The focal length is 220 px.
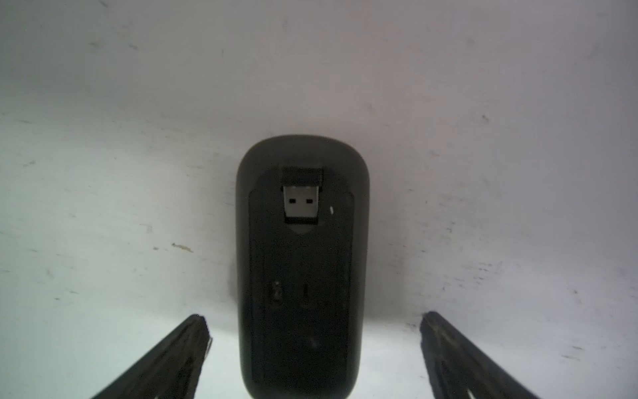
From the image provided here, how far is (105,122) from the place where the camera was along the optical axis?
0.339ft

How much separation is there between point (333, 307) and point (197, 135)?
0.092 metres

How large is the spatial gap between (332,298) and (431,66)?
0.327 feet

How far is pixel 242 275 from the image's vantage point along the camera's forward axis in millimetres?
89

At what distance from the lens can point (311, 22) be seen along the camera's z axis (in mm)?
95

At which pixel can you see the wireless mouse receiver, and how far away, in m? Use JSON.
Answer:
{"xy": [301, 203], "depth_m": 0.083}

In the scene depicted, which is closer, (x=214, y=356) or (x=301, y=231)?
(x=301, y=231)

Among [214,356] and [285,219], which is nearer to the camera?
[285,219]

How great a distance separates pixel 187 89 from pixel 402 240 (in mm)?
118

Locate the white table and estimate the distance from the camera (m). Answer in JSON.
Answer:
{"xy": [103, 173], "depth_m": 0.106}

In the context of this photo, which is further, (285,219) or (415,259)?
(415,259)

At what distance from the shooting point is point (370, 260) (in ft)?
0.358

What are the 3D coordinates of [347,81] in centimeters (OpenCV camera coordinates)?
(1.4, -4.7, 9.8)

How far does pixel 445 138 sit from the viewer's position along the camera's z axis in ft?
0.328

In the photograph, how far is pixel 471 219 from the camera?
0.344 ft

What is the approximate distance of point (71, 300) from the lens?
116 millimetres

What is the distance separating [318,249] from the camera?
8.5 centimetres

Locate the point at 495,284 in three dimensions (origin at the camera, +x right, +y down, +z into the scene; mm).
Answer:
(88, 40, 109)

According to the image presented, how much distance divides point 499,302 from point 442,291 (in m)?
0.028
